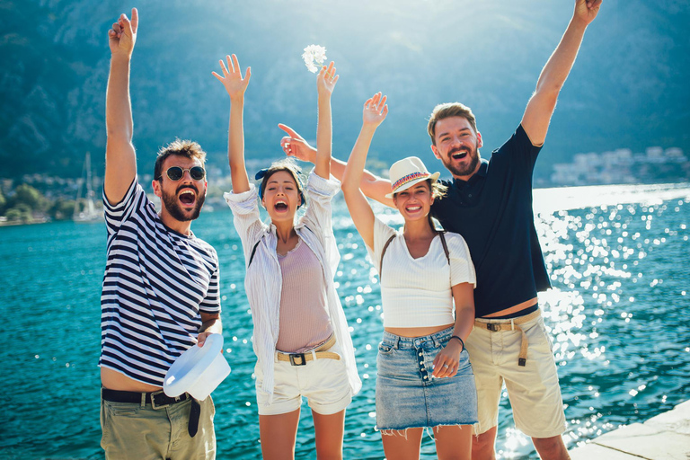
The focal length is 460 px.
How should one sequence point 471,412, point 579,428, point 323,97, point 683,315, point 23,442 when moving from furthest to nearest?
point 683,315 > point 23,442 > point 579,428 > point 323,97 > point 471,412

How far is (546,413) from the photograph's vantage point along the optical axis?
138 inches

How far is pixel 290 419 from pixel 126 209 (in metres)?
1.93

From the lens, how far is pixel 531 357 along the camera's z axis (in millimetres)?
3561

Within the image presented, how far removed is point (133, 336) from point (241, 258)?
42018mm

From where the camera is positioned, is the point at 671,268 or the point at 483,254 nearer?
the point at 483,254

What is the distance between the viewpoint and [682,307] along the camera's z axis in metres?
15.3

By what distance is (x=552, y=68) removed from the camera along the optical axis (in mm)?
3633

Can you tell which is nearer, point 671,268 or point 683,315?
point 683,315

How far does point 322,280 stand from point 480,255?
128cm

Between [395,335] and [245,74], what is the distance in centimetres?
257

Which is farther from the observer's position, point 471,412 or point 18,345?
point 18,345

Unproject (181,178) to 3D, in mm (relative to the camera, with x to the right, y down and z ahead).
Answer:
(-1212, -384, 3391)

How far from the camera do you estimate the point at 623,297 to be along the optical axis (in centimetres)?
1809

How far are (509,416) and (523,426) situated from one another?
20.4 feet

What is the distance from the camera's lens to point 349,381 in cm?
369

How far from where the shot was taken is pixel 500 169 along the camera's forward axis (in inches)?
146

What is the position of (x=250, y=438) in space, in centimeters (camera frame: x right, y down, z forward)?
(-196, 432, 944)

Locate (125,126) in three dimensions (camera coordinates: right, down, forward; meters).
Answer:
(-1.48, -0.70, 3.08)

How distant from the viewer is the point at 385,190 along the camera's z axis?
4.23 meters

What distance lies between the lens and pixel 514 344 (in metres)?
3.59

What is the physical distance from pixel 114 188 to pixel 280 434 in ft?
6.92

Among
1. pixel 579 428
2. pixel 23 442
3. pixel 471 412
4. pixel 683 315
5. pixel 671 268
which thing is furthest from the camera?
pixel 671 268
